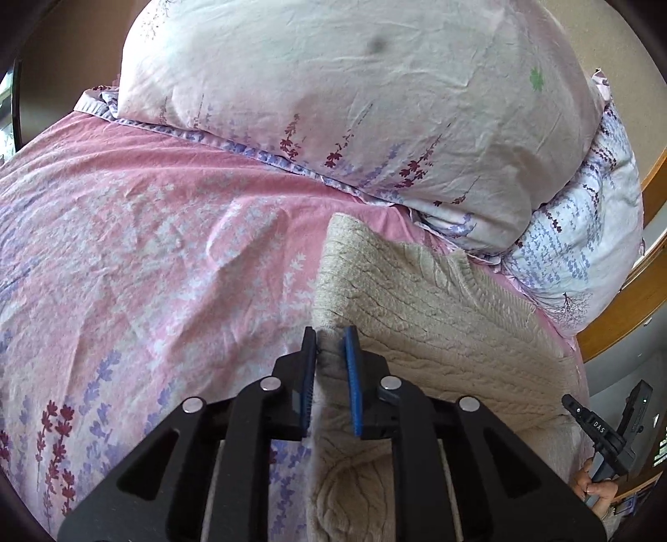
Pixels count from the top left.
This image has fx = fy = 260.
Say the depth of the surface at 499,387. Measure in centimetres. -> 17.0 cm.
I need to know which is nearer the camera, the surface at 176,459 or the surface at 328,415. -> The surface at 176,459.
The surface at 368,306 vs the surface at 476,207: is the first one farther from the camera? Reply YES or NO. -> NO.
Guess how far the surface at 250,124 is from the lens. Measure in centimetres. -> 16.0 cm.
